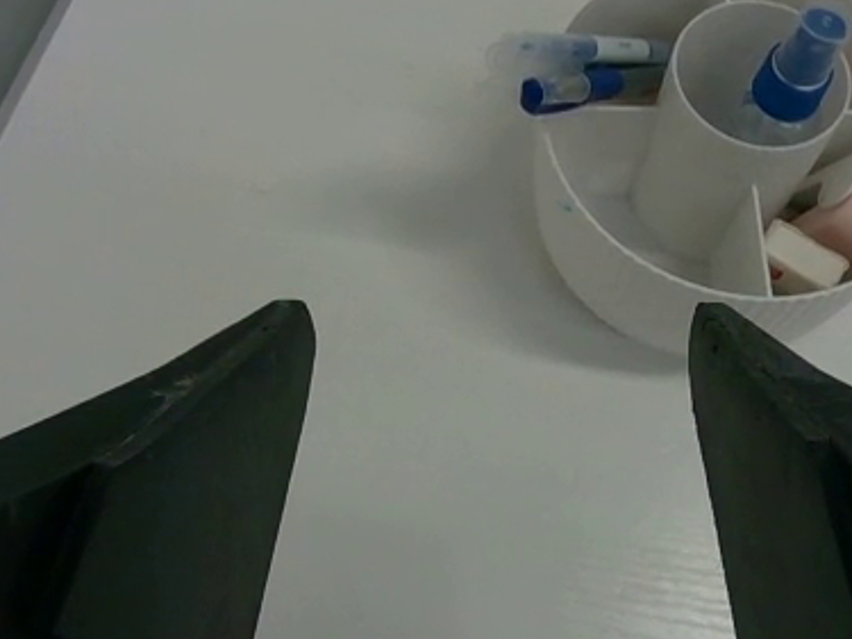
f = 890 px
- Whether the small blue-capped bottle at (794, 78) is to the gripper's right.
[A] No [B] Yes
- B
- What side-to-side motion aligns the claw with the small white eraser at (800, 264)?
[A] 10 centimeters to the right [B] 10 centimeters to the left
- A
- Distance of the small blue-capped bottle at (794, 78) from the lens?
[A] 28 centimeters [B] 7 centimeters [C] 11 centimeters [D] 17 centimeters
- A
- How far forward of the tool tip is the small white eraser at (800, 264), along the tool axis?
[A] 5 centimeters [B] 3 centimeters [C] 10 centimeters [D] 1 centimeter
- C
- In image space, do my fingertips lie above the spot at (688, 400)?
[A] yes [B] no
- A
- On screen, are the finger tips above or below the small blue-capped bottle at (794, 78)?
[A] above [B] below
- B
